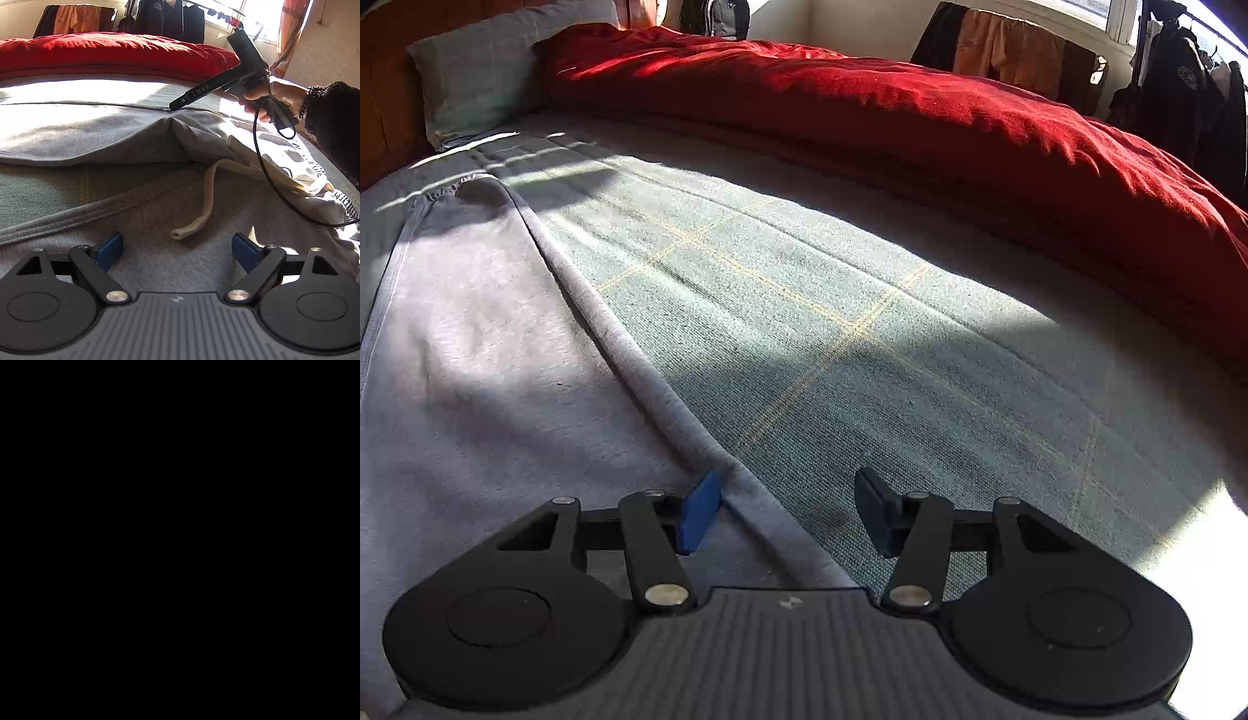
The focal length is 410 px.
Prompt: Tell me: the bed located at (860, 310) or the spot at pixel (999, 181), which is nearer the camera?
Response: the bed located at (860, 310)

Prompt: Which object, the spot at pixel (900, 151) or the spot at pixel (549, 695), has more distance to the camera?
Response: the spot at pixel (900, 151)

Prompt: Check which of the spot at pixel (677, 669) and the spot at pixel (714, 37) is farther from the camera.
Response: the spot at pixel (714, 37)

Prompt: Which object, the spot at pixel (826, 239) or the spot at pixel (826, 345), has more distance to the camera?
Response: the spot at pixel (826, 239)

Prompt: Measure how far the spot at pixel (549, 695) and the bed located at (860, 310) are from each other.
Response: 24.1 centimetres

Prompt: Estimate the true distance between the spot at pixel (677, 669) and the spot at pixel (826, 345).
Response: 19.5 centimetres

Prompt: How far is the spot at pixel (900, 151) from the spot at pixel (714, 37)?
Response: 90.9 centimetres

